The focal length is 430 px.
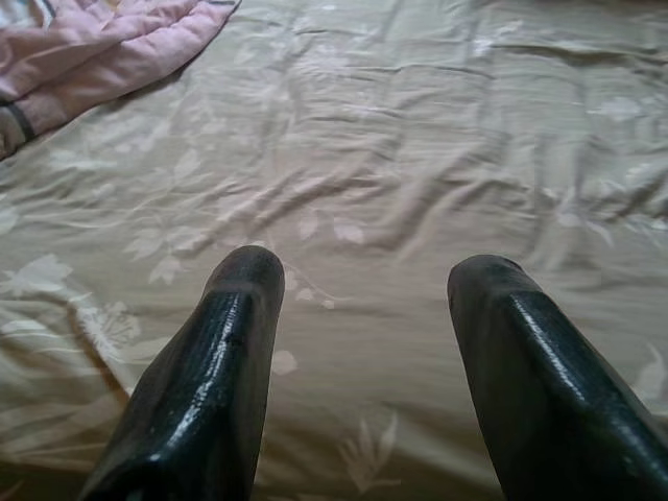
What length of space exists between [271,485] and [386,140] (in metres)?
0.389

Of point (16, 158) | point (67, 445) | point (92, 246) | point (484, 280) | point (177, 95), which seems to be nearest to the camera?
point (484, 280)

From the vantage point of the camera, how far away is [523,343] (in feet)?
0.215

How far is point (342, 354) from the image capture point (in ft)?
1.159

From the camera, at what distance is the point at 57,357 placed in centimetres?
33.4

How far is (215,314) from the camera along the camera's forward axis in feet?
0.224

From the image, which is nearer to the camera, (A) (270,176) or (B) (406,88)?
(A) (270,176)

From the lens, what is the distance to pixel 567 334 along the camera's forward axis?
6.5cm

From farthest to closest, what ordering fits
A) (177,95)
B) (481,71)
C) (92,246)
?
(481,71) > (177,95) > (92,246)

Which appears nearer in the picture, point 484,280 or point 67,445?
point 484,280

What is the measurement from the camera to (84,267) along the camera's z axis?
0.379 meters

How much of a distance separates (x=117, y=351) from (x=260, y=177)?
0.224 metres

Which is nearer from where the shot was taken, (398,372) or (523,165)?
(398,372)

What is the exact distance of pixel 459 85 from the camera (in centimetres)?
60.2

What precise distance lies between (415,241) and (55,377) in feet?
1.106

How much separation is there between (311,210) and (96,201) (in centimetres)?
21.9

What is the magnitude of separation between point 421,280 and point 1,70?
1.628 ft

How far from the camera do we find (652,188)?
492 millimetres

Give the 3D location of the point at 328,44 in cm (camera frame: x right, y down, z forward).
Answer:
(-0.9, -31.3, 63.8)

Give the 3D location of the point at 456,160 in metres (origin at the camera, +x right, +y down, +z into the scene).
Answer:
(0.147, -0.106, 0.502)

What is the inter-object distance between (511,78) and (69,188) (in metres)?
0.605

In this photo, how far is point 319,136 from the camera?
0.511m

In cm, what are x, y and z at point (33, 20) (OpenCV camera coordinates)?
(-40.2, -30.6, 55.9)
